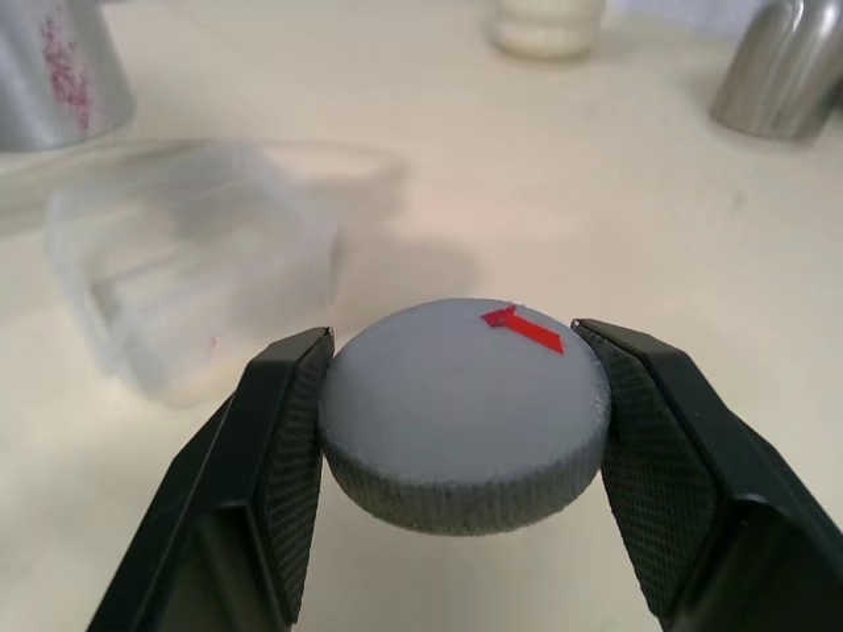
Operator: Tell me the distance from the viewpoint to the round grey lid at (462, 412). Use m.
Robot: 0.078 metres.
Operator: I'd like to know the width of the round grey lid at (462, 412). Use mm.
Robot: 44 millimetres.
